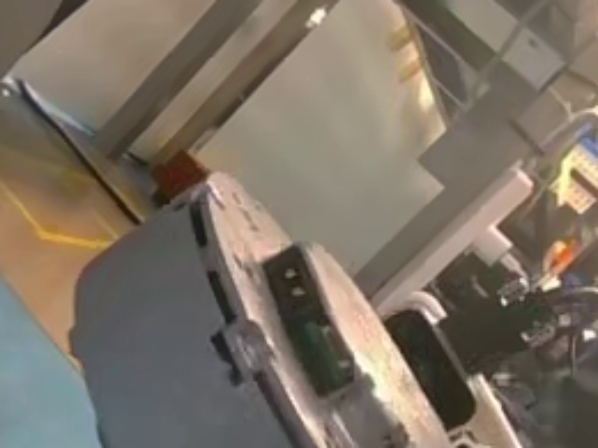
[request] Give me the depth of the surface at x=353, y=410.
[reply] 12.6 centimeters
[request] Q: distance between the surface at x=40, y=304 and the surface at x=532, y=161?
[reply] 61.7 centimeters
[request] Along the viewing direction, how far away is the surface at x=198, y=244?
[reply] 12.6 centimeters
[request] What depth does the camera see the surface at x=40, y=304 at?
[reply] 51.6 centimeters
